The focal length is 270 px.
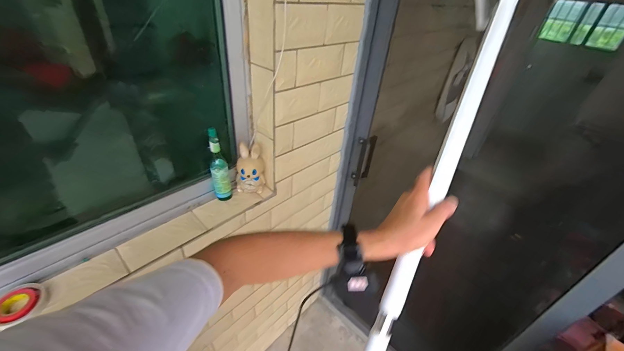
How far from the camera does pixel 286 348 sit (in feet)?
5.100

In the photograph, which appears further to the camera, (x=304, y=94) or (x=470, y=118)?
(x=304, y=94)

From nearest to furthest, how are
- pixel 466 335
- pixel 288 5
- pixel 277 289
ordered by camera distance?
pixel 288 5
pixel 277 289
pixel 466 335

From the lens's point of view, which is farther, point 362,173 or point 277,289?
point 277,289

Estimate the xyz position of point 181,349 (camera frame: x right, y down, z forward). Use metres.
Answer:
(-0.146, 0.194, 0.300)

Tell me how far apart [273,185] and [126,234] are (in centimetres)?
43.0

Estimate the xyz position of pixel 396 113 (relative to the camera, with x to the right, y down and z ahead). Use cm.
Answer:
(47.3, -34.3, 149.7)

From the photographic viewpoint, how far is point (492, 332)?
148.2cm

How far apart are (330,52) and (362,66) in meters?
0.166

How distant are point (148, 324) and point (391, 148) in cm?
149.4

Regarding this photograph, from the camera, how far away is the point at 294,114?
0.817 metres

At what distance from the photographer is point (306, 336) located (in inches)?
60.83

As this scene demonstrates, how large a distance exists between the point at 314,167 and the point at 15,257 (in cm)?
81.6

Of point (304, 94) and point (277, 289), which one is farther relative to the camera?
point (277, 289)

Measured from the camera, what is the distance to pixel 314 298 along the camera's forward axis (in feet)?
5.602

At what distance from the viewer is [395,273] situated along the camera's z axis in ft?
1.370

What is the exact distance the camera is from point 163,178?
2059 mm

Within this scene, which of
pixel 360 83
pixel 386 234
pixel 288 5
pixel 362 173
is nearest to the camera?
pixel 386 234

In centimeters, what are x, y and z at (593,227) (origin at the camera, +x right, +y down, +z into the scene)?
(145.0, 26.5, 138.3)

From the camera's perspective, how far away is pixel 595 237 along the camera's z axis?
4.382 feet

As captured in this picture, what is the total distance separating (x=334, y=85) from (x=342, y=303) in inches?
51.84

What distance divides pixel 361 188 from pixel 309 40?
1.116m

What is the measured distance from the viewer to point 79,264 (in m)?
0.643
